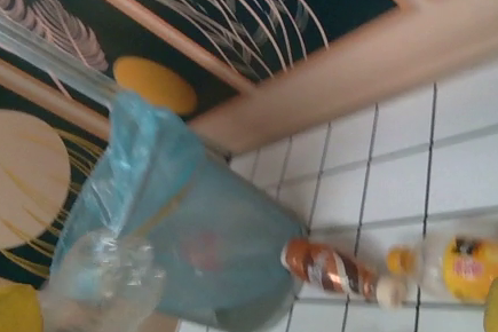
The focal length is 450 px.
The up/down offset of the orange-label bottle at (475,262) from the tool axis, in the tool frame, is 19.9 centimeters down.
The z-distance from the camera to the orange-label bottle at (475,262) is 39.1 centimeters.
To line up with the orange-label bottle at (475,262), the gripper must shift right.
